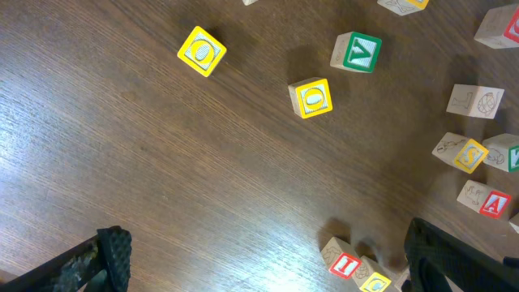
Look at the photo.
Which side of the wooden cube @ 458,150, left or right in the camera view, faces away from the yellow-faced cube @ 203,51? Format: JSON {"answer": "right"}
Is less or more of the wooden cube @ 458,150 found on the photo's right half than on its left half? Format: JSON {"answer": "more"}
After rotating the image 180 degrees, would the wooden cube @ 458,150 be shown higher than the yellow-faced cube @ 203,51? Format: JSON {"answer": "yes"}
